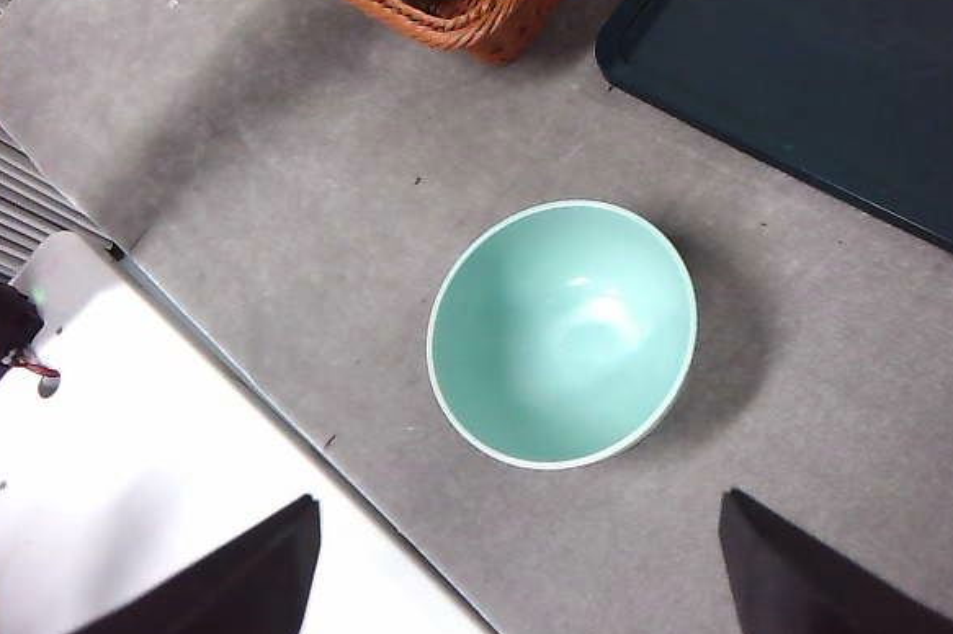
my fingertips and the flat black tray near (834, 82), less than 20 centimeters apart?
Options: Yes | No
No
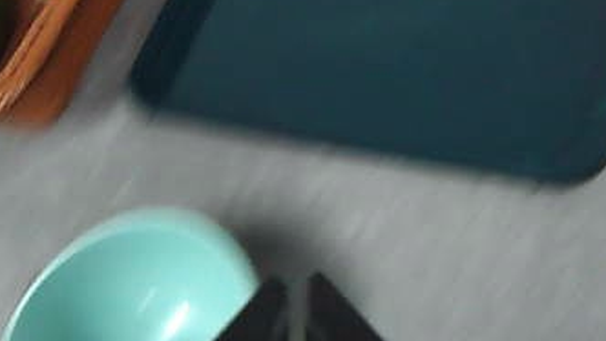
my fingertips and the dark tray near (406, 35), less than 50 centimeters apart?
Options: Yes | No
Yes
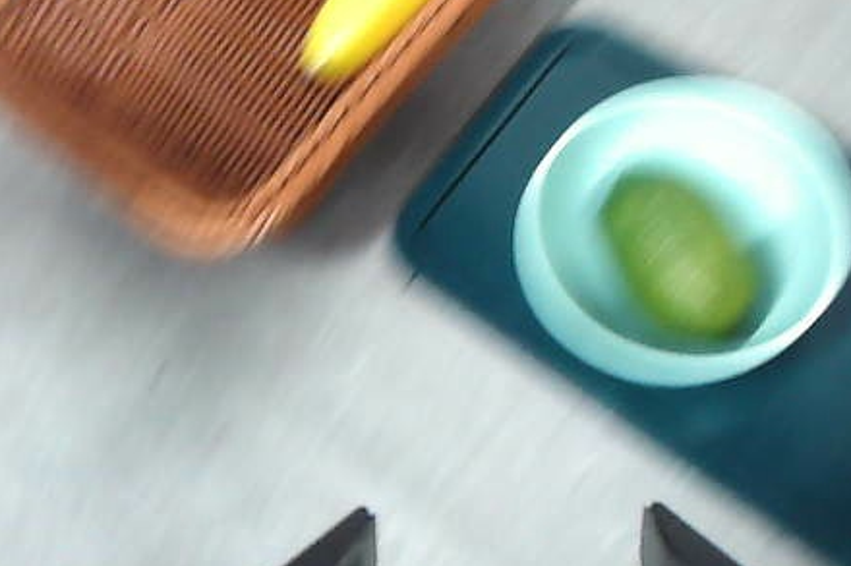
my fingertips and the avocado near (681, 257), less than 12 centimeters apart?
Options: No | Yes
No
